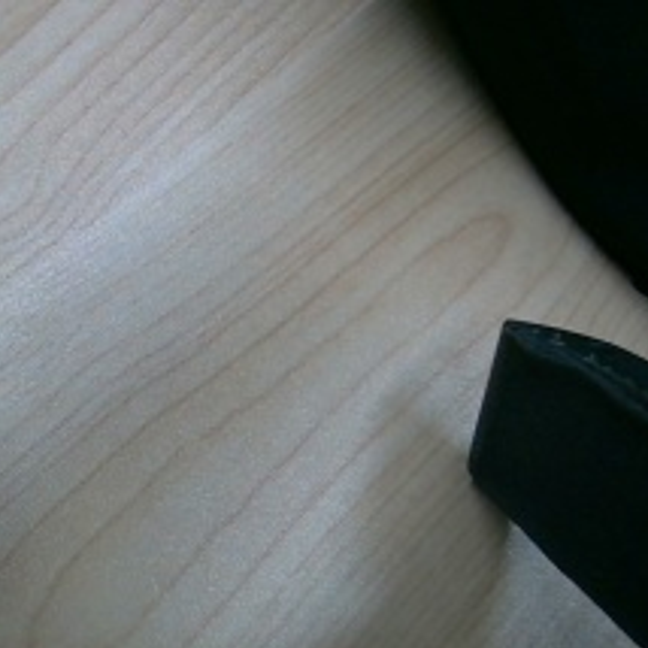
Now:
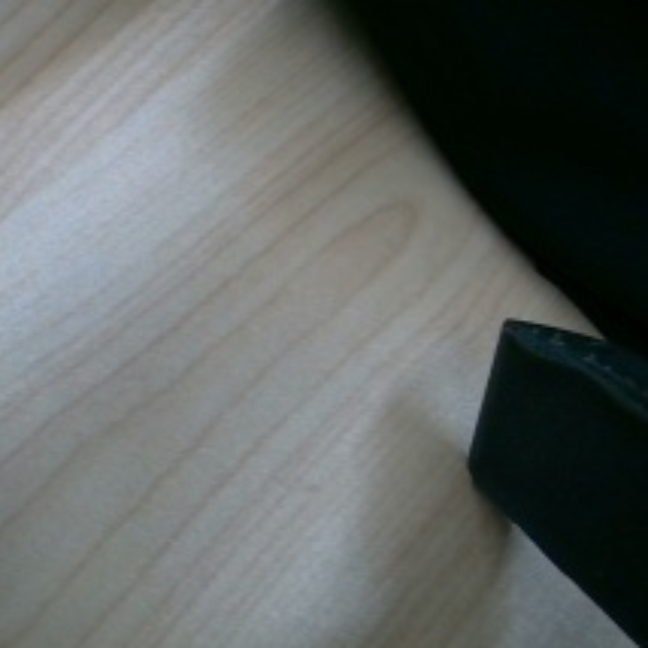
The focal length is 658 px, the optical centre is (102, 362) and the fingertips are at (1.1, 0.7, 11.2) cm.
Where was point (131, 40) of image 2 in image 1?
[219, 43]
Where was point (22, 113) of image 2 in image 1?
[111, 114]
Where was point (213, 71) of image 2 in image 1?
[302, 76]
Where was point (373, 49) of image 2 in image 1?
[463, 57]
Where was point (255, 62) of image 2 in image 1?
[344, 68]
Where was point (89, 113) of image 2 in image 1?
[179, 116]
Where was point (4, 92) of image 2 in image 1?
[93, 92]
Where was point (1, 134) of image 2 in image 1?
[91, 135]
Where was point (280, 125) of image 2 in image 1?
[370, 133]
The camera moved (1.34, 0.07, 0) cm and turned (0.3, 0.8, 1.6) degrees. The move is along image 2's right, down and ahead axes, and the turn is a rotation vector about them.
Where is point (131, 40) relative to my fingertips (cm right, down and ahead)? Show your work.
Match in image 1: (219, 43)
Lens distortion: small
With the camera's turn undone = (219, 43) rotated by (-0.3, -0.8, -1.6) degrees = (200, 45)
Shift in x = 200 − 131 = 69 px
Pixels from centre = 200 − 102 = 98 px
Depth = (focal length × move right − pixels from centre × move ahead) ÷ shift = (658 × 1.34 − 98 × 0) ÷ 69 = (881.72 − 0) ÷ 69 = 881.72 ÷ 69 = 12.8 cm
Right of the camera = (x − centre x) × depth ÷ focal length = (131 − 102) × 12.8 ÷ 658 = 0.6 cm
Down from the camera = (y − centre y) × depth ÷ focal length = (40 − 362) × 12.8 ÷ 658 = -6.3 cm
Offset = (right, down, depth) − fingertips = (0.6, -6.3, 12.8) − (1.1, 0.7, 11.2) = (-0.5, -7.0, 1.6) cm
Between the fingers? no
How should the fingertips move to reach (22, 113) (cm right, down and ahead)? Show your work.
Match in image 1: (111, 114)
Lens distortion: small
With the camera's turn undone = (111, 114) rotated by (-0.3, -0.8, -1.6) degrees = (95, 118)
Shift in x = 95 − 22 = 73 px
Pixels from centre = 95 − 102 = -7 px
Depth = (focal length × move right − pixels from centre × move ahead) ÷ shift = (658 × 1.34 − (-7) × 0) ÷ 73 = (881.72 − 0) ÷ 73 = 881.72 ÷ 73 = 12.1 cm
Right of the camera = (x − centre x) × depth ÷ focal length = (22 − 102) × 12.1 ÷ 658 = -1.5 cm
Down from the camera = (y − centre y) × depth ÷ focal length = (113 − 362) × 12.1 ÷ 658 = -4.6 cm
Offset = (right, down, depth) − fingertips = (-1.5, -4.6, 12.1) − (1.1, 0.7, 11.2) = (-2.6, -5.3, 0.9) cm
Between the fingers? no
